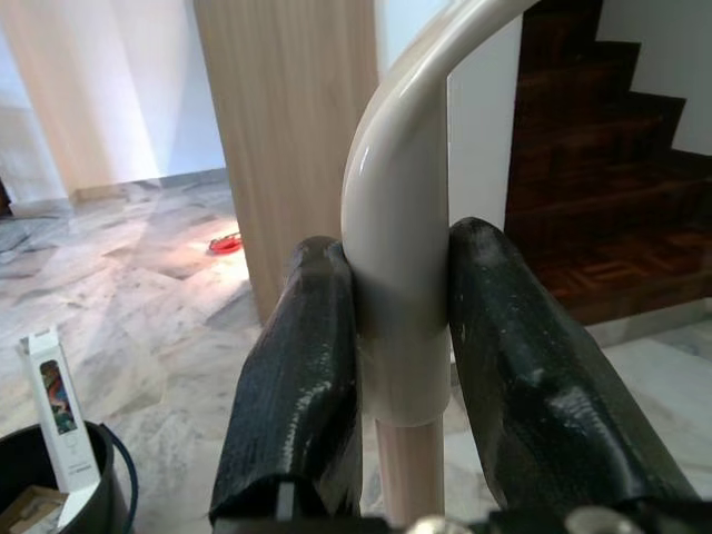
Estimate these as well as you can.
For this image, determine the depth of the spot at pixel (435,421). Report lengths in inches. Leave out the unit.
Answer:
4.3
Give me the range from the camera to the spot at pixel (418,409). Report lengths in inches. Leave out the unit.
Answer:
4.0
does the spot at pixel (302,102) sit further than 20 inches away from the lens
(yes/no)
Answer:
Yes.
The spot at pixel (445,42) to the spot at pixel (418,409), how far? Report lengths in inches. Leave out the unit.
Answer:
3.0
